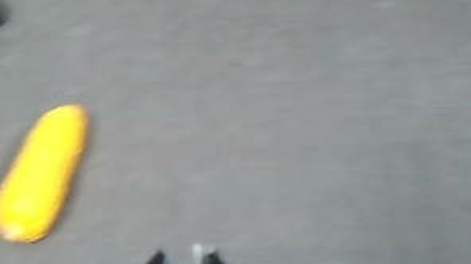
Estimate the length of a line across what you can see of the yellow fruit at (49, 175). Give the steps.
Actual size ≈ 4.6 cm
Edge pixels: (17, 159), (69, 185)
Size in the image = sqrt((69 - 17)^2 + (185 - 159)^2) = 58 px
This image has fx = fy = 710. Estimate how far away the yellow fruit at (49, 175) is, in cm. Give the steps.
Depth = focal length * actual size / size in the image = 710 * 4.6 / 58 = 56.3 cm
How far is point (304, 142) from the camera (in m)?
0.619
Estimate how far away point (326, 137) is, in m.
0.621
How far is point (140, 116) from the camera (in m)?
0.642
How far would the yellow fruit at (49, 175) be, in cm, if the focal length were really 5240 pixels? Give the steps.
Depth = focal length * actual size / size in the image = 5240 * 4.6 / 58 = 415.6 cm
